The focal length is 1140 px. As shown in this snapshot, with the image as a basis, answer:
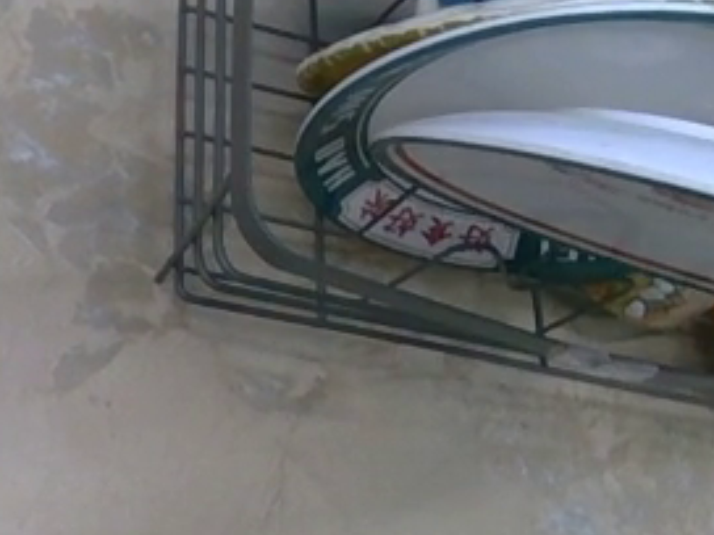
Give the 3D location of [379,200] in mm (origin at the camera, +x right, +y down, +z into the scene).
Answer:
(7, -26, 476)

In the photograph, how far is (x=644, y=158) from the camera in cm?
29.2

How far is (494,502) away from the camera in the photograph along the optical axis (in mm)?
501

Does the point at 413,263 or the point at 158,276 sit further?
the point at 413,263

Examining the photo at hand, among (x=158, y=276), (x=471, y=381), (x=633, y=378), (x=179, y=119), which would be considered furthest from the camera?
(x=633, y=378)

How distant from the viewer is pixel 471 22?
14.65 inches

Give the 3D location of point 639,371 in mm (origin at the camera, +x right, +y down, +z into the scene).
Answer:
(126, 49, 559)

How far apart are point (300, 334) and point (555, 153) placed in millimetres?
201

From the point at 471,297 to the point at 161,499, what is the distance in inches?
7.22

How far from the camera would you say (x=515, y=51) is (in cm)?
39.0

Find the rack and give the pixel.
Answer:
[208, 69]

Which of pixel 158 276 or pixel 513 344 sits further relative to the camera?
pixel 513 344

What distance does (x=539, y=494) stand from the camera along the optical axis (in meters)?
0.516

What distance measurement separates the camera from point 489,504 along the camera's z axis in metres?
0.499

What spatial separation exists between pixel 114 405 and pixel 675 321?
0.267 m

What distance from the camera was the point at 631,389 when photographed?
56.4 centimetres

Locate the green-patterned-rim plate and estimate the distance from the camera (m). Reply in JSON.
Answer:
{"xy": [366, 187], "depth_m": 0.468}

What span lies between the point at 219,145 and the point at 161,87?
0.115 feet

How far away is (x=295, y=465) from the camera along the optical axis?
45.3 centimetres
